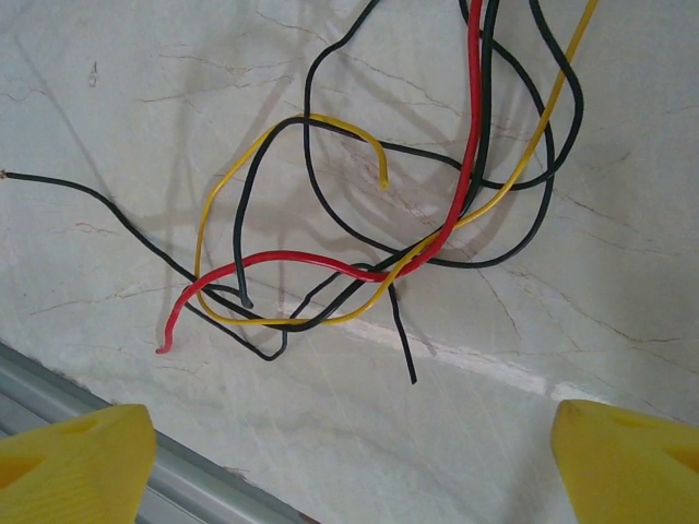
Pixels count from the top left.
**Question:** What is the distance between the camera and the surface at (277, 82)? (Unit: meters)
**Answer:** 0.153

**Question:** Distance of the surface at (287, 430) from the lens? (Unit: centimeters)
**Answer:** 17.6

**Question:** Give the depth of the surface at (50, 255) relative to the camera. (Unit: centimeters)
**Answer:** 23.1

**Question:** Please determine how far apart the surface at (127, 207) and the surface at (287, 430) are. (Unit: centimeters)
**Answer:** 12.4

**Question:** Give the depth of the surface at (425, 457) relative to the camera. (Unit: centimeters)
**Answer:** 15.0

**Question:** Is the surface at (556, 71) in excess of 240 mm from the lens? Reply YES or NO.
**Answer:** NO.

